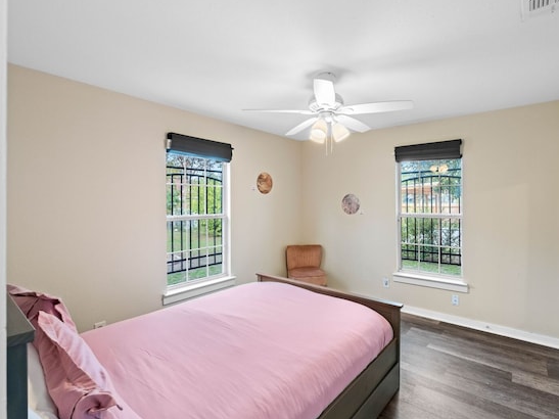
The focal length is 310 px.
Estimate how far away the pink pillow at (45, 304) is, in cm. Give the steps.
Opposite edges: (7, 285), (75, 330)
True span ≈ 42.1 cm
Apparent span = √((75 - 7)² + (330 - 285)²) = 82 px
Distance from the camera = focal length × true span / apparent span = 310 × 42.1 / 82 = 159.2 cm
